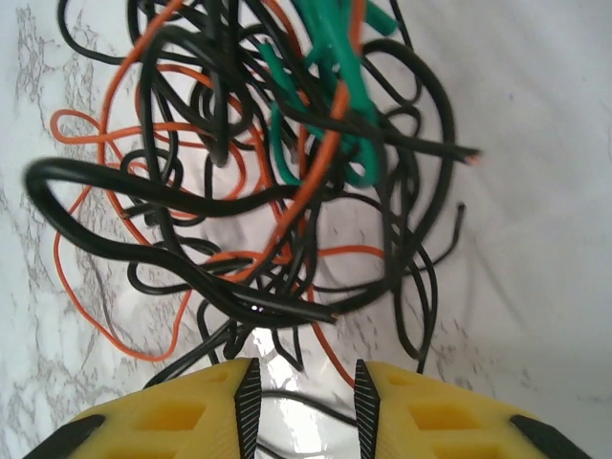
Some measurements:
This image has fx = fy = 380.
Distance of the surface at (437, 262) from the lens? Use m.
Approx. 0.120 m.
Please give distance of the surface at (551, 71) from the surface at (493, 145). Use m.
Approx. 0.028 m.
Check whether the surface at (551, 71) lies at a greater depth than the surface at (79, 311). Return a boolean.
False
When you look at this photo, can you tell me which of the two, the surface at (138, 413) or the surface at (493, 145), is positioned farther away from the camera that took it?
The surface at (493, 145).
